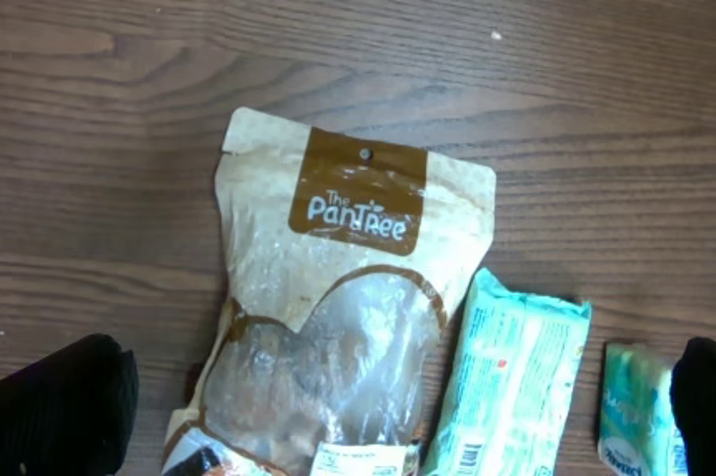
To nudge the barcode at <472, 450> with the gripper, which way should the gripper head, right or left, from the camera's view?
Right
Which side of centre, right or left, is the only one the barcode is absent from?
Left
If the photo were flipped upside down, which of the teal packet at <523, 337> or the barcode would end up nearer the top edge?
The barcode
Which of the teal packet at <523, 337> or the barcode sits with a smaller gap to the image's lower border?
The barcode
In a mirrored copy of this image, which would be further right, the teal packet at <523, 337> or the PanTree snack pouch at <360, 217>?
The PanTree snack pouch
